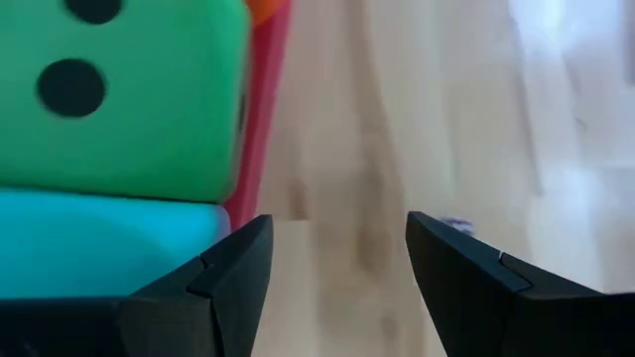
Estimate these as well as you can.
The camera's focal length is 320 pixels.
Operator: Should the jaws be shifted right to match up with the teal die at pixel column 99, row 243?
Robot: no
